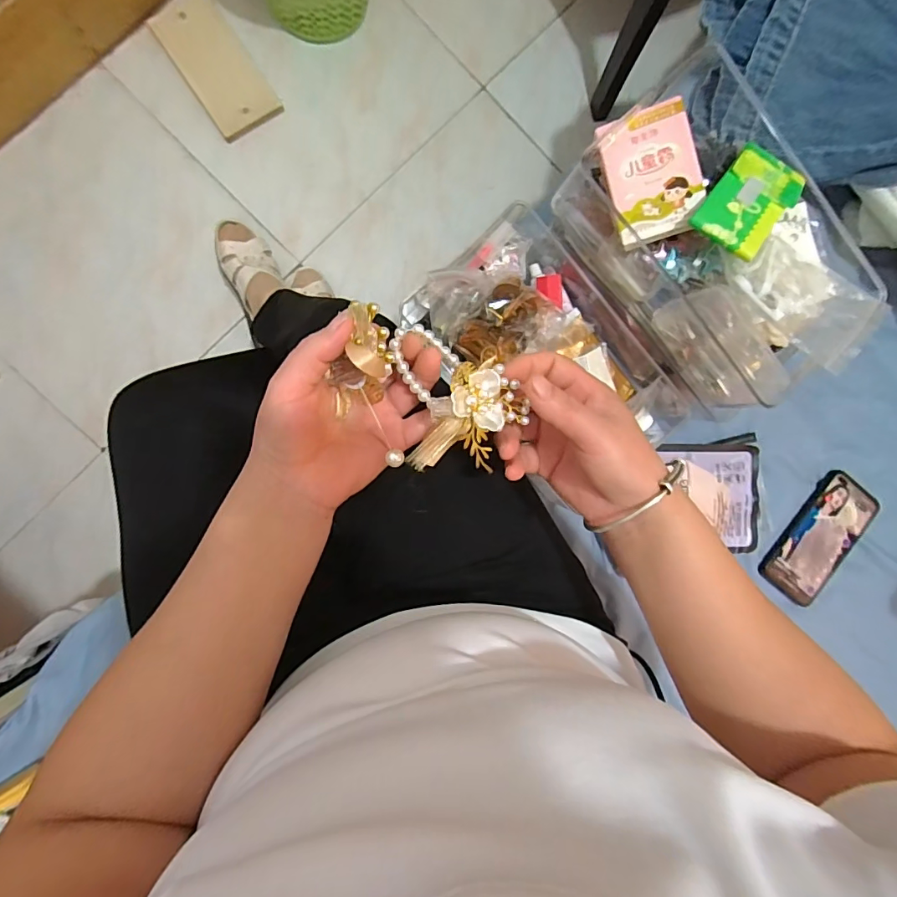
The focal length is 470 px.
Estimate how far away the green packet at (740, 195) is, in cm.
35.9
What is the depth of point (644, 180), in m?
0.37
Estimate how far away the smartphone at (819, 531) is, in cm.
53.6
